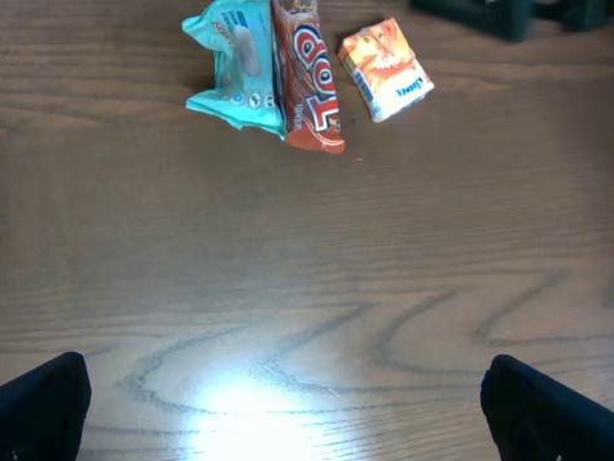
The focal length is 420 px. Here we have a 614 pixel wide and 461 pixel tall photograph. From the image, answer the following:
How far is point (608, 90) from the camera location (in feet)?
1.380

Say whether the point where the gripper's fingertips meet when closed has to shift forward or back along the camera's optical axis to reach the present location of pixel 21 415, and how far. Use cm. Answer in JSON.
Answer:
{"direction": "back", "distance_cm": 2.2}

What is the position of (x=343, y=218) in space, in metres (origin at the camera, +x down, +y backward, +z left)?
(-0.011, -0.365, -0.031)

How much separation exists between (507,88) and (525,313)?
21.0 centimetres

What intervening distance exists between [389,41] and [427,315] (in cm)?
23.7

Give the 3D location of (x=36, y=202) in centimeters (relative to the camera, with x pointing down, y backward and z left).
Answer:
(-2.2, -31.9, 21.7)

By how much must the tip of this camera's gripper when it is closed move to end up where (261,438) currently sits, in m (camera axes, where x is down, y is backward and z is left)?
(0.140, -0.249, 0.032)

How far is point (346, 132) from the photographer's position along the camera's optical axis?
0.369m

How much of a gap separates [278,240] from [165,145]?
0.123 m

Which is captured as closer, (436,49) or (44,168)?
(44,168)

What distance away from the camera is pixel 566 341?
40.0 cm

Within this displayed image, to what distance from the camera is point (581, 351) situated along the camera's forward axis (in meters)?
0.402

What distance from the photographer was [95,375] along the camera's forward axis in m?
0.322

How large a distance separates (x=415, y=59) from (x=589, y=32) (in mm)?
203

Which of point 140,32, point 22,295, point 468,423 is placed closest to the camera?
point 22,295

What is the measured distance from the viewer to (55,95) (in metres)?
0.325

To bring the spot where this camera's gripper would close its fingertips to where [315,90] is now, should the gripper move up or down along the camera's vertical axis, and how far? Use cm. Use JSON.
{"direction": "up", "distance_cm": 14.3}

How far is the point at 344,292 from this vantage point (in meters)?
0.363

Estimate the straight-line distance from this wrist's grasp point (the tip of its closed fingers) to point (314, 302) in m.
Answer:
0.264

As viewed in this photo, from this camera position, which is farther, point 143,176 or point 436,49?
point 436,49

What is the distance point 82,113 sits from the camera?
0.328 m

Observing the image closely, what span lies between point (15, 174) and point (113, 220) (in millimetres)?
84

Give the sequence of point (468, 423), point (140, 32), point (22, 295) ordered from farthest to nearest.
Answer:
point (468, 423), point (140, 32), point (22, 295)

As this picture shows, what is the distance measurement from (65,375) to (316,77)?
0.288 meters

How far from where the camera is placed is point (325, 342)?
357 mm

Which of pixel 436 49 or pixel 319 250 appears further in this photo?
pixel 436 49

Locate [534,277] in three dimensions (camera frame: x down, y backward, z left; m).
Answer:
(0.043, -0.397, -0.210)
